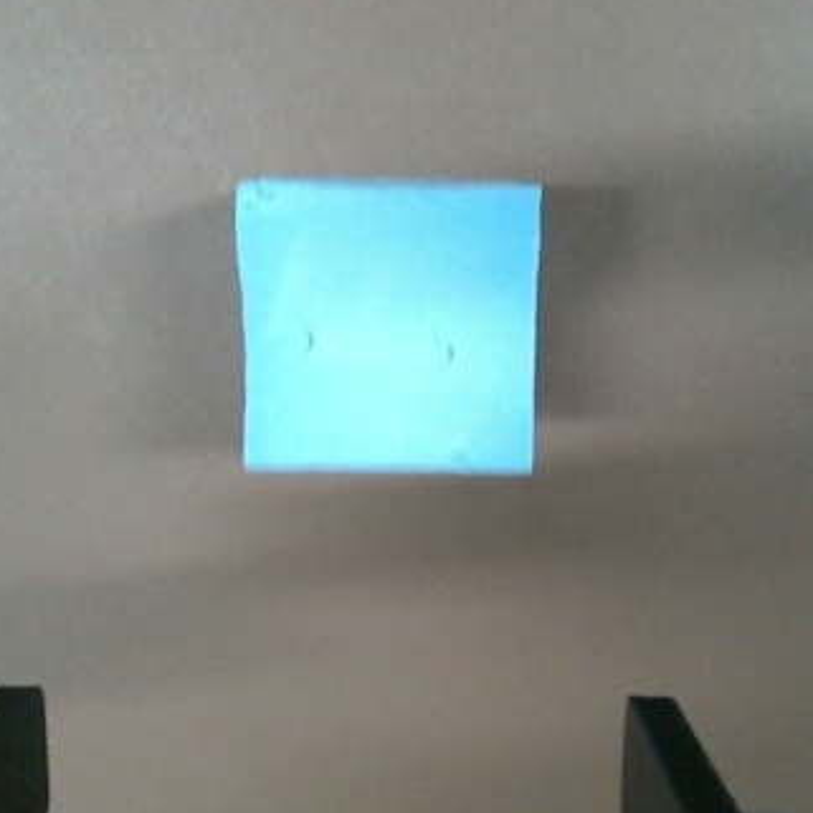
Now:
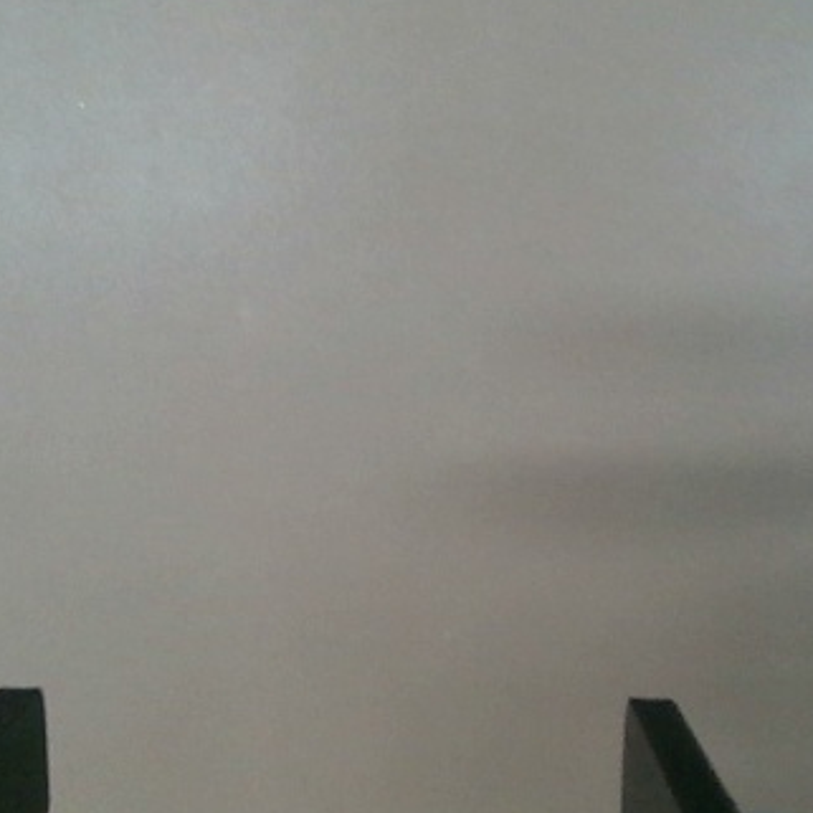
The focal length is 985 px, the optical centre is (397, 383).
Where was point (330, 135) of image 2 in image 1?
out of view
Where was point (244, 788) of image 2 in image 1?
out of view
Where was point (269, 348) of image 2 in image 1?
[151, 392]
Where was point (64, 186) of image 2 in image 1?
out of view
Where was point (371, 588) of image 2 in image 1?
out of view
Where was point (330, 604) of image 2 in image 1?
out of view
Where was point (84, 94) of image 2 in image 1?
out of view
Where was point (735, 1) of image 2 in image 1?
out of view
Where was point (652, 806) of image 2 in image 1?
on the gripper
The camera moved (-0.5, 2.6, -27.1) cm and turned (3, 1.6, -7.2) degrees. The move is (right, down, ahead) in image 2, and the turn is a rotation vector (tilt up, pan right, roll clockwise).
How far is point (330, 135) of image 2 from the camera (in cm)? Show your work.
Match in image 1: out of view, so can't triangulate
Depth by eye ~ 51.4 cm
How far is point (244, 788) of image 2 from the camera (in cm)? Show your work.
Match in image 1: out of view, so can't triangulate
Depth by eye ~ 56.6 cm
